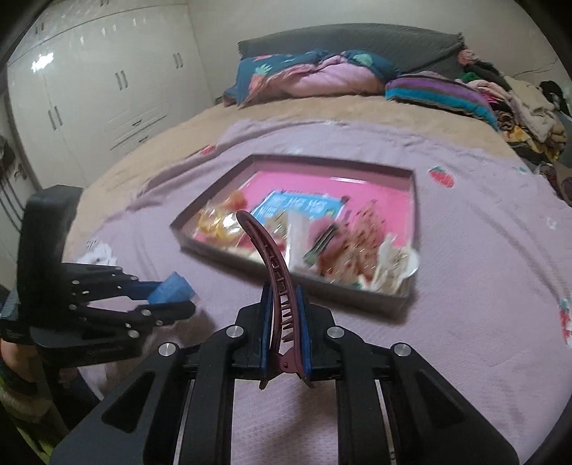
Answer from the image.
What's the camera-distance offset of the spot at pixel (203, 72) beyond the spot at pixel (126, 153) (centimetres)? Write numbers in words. Forty-four centimetres.
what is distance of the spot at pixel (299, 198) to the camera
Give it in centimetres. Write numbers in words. Thirty-three centimetres.
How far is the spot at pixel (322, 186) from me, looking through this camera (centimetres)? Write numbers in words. Thirty-five centimetres.
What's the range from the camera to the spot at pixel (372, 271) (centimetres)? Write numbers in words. Twenty centimetres.
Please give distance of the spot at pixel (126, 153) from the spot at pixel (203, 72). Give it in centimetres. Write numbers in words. One hundred forty-eight centimetres.
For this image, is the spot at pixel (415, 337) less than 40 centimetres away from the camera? Yes.
